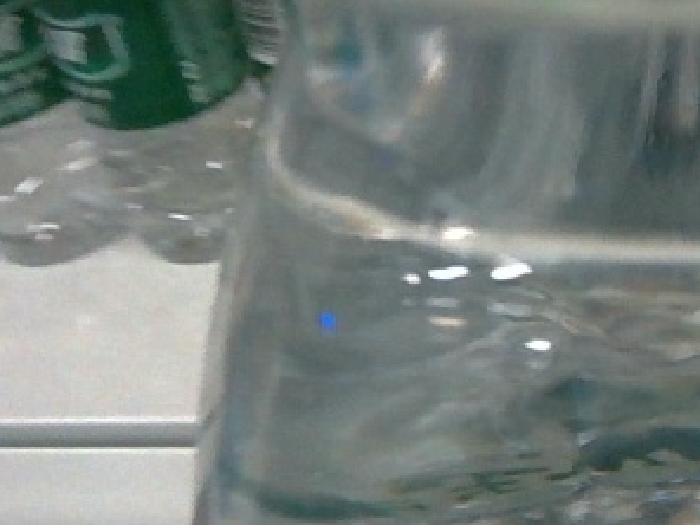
dist the surface at 223,57 to the surface at 3,436:
0.14m
the surface at 88,171 vs the surface at 190,363 nearer:
the surface at 190,363
the surface at 88,171 to the surface at 74,100 straight line:
0.03m
the surface at 3,436 range from camera:
0.33m
the surface at 223,57 distance to camera:
0.32m
